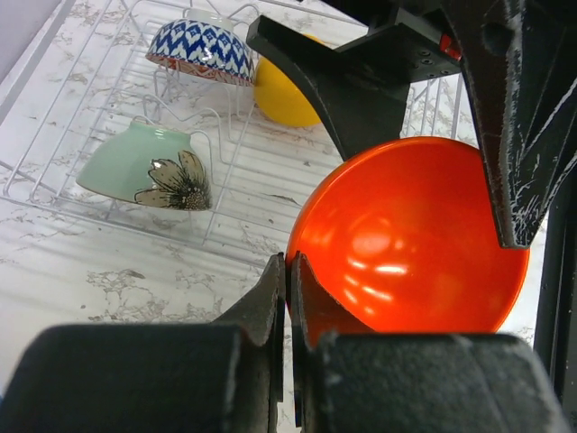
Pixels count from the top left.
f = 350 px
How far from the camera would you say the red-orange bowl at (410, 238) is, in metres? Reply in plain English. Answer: The red-orange bowl at (410, 238) has a depth from the camera of 0.180 metres.
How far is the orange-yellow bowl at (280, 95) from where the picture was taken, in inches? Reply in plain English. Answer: Along the camera's viewing axis, the orange-yellow bowl at (280, 95) is 15.3 inches out.
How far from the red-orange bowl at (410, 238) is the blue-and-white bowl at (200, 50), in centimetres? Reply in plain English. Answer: The segment joining the blue-and-white bowl at (200, 50) and the red-orange bowl at (410, 238) has a length of 26.8 centimetres.
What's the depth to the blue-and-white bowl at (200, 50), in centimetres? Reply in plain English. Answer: The camera sees the blue-and-white bowl at (200, 50) at a depth of 32.8 centimetres.
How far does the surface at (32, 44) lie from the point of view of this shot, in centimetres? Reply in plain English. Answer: Measured from the camera, the surface at (32, 44) is 46.4 centimetres away.
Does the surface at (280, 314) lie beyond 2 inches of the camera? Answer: yes
